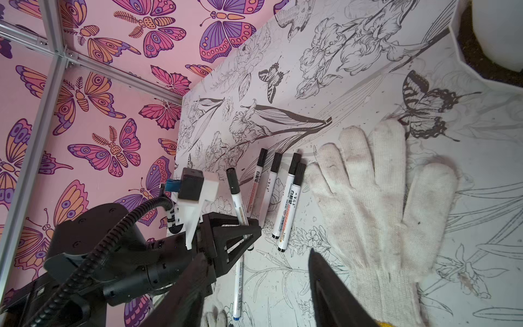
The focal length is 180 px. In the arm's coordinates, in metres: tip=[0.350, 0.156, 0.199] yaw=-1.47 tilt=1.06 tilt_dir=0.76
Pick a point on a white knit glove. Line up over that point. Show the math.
White knit glove: pixel (385, 240)
Where the gripper would land: (373, 241)
Error right in the picture ≈ 0.012 m
Error up in the picture ≈ 0.002 m
Picture right, in the arm's axes = (cos(yaw), sin(yaw)) = (cos(-1.47), sin(-1.47)) = (0.101, -0.995)
Picture up, in the arm's axes = (-sin(yaw), cos(yaw)) = (0.995, 0.101)
Move = error right × picture right + error up × picture up = 0.012 × (0.101, -0.995) + 0.002 × (0.995, 0.101) = (0.003, -0.012) m
Goal = tip + move = (0.350, 0.156) + (0.003, -0.012) = (0.353, 0.144) m
Distance to move = √(0.003² + (-0.012)²) = 0.012 m
Lined up already (within 0.02 m)? 0.012 < 0.02, so yes
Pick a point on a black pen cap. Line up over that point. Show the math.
Black pen cap: pixel (231, 172)
Where the gripper would land: (373, 241)
Error right in the picture ≈ -0.135 m
Error up in the picture ≈ 0.081 m
Picture right, in the arm's axes = (cos(yaw), sin(yaw)) = (cos(-1.47), sin(-1.47)) = (0.101, -0.995)
Picture up, in the arm's axes = (-sin(yaw), cos(yaw)) = (0.995, 0.101)
Move = error right × picture right + error up × picture up = -0.135 × (0.101, -0.995) + 0.081 × (0.995, 0.101) = (0.067, 0.143) m
Goal = tip + move = (0.350, 0.156) + (0.067, 0.143) = (0.417, 0.299) m
Distance to move = √(0.067² + 0.143²) = 0.158 m
Lined up already (within 0.02 m)? 0.158 ≥ 0.02, so no
